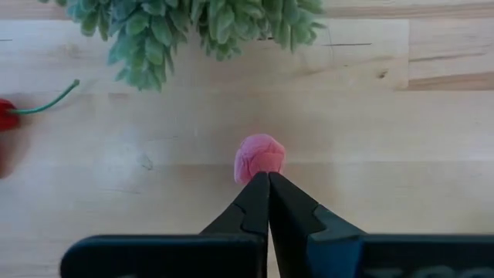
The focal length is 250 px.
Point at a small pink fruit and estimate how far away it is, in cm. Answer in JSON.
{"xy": [259, 157], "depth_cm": 13.8}
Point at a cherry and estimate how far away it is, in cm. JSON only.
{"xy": [9, 116], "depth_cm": 15.0}
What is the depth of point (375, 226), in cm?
16.0
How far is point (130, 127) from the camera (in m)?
0.156
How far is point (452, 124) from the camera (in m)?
0.157
